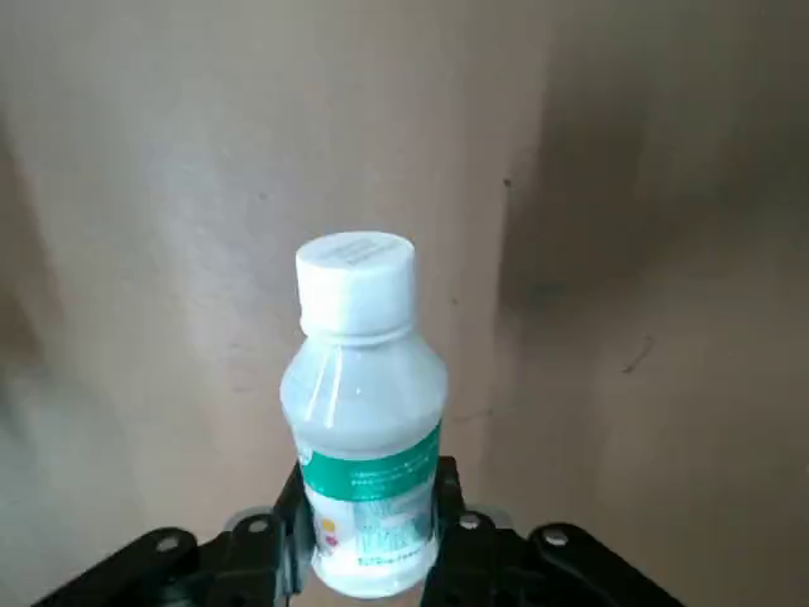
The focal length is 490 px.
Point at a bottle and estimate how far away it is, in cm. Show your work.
Location: (363, 386)
Edges: (286, 414), (440, 414)
Size in the image = 440 − 286 = 154 px
True size ≈ 3.7 cm
Distance = focal length × true size ÷ size in the image = 490 × 3.7 ÷ 154 = 11.8 cm
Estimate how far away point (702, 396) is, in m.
0.218
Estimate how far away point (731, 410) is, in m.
0.219
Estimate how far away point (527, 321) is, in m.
0.216
